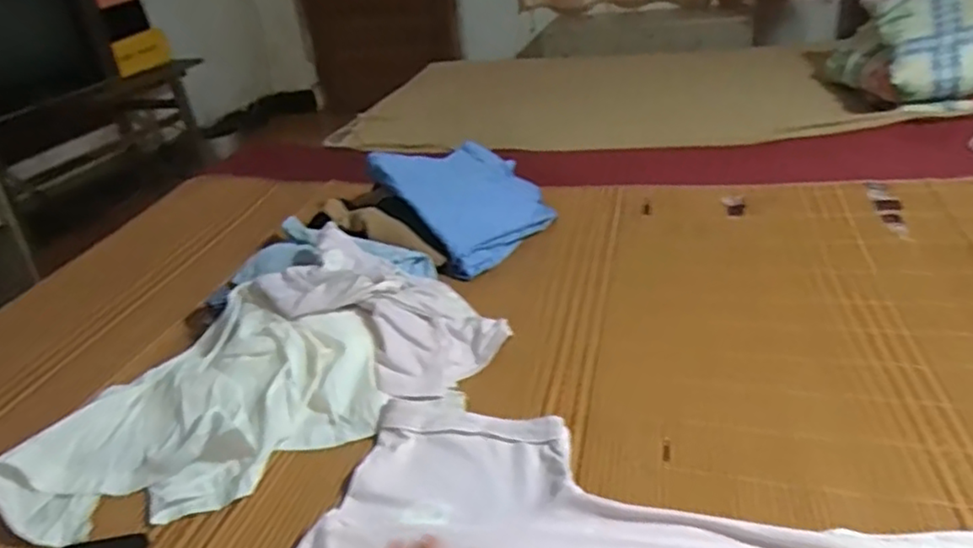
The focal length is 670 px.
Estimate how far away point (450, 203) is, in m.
1.098
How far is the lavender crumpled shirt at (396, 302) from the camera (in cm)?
83.1
